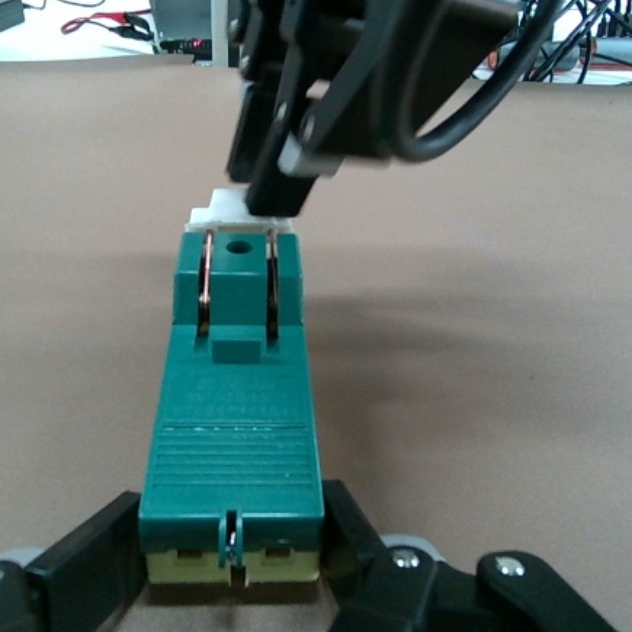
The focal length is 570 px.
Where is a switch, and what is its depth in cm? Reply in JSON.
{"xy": [237, 426], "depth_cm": 14.5}
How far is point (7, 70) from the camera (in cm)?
52.2
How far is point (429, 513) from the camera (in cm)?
15.9
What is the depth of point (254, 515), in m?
0.125
